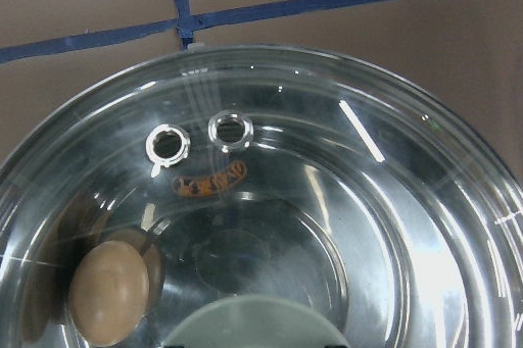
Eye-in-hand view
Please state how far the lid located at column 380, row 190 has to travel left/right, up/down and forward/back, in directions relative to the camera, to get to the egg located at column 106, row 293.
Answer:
left by 14.0 centimetres, then down by 5.4 centimetres, then forward by 1.0 centimetres
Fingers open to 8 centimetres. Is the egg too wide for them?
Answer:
nope
